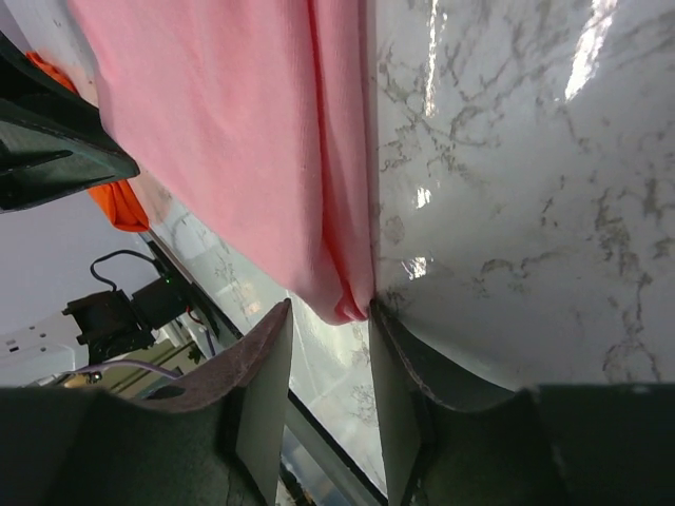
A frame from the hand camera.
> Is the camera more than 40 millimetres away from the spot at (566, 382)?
Yes.
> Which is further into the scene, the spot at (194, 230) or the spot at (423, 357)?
The spot at (194, 230).
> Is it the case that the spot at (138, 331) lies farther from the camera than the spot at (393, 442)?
Yes.
